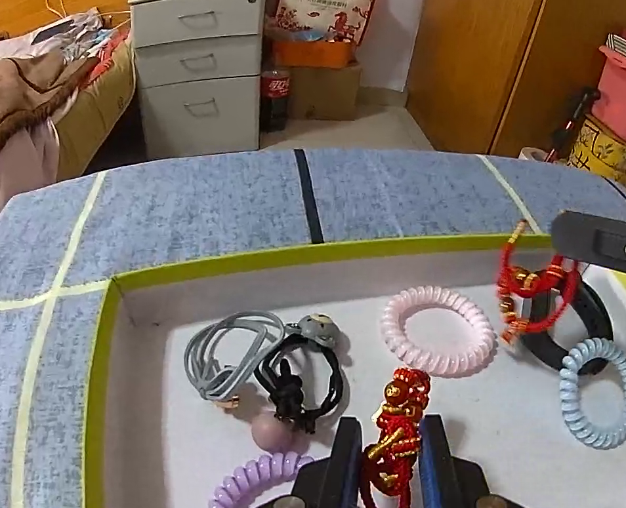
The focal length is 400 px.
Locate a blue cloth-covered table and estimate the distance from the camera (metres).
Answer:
[197, 215], 0.246 metres

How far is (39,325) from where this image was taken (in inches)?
7.11

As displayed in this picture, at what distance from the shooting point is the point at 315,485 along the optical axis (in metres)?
0.083

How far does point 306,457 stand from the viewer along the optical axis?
134 mm

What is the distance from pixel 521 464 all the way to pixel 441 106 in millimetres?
1353

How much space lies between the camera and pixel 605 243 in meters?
0.112

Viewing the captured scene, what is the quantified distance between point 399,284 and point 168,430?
0.128 m

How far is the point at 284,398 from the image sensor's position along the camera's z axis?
0.477ft

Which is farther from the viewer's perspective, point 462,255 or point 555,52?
point 555,52

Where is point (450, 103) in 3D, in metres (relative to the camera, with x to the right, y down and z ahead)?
(0.425, -0.513, 1.216)

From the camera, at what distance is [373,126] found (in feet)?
5.039

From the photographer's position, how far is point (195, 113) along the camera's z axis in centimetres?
119.7

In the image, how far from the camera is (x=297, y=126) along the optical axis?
4.881 feet

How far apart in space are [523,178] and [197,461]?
315 millimetres

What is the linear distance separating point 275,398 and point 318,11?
4.829 ft

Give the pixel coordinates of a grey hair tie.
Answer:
(230, 359)

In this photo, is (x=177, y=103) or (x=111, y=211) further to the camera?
(x=177, y=103)

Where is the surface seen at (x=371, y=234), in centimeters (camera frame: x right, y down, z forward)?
(3.4, -1.2, 23.6)

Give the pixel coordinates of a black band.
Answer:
[581,326]

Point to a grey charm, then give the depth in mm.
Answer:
(318,328), 168 mm

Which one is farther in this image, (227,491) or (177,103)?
(177,103)
